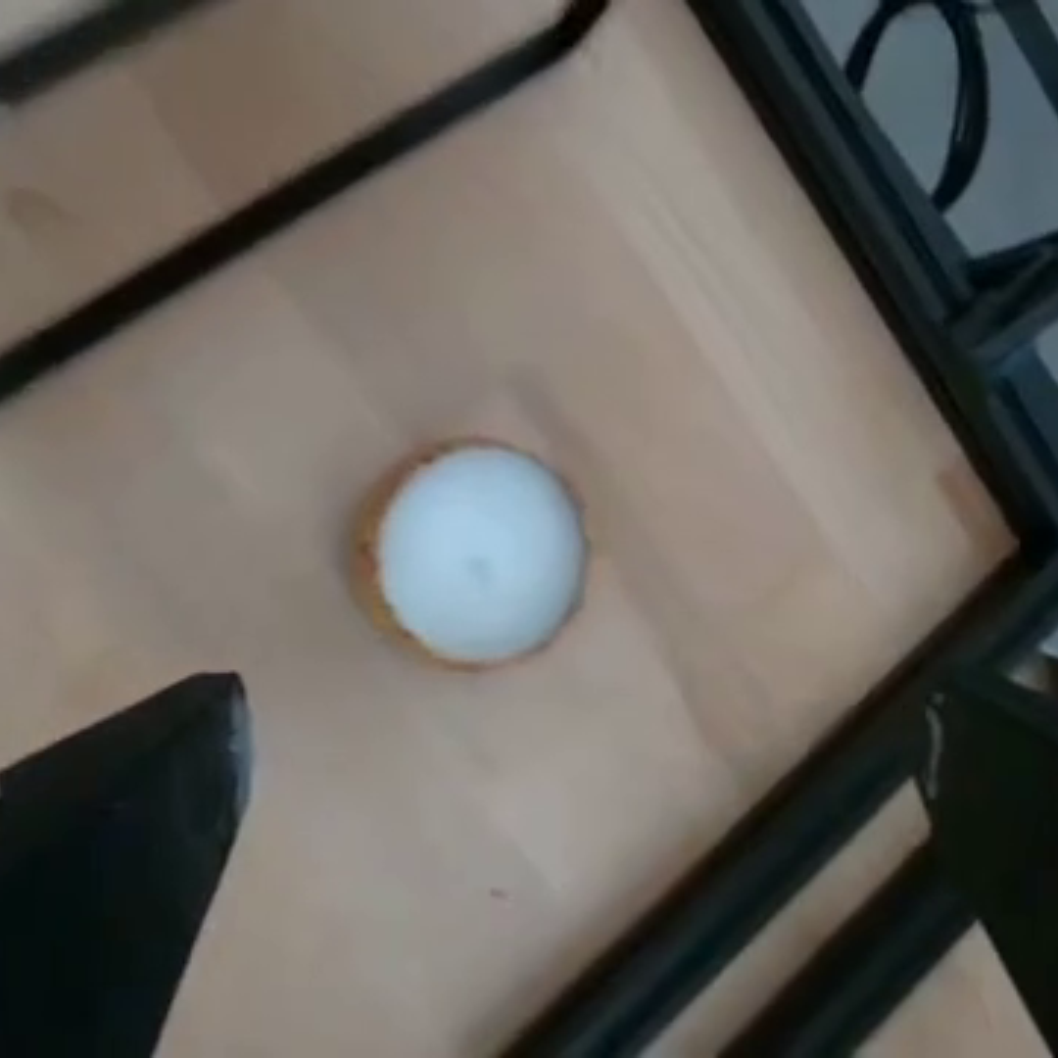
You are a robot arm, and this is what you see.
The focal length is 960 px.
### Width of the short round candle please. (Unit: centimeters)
~5.9 cm

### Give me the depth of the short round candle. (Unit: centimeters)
~24.4 cm

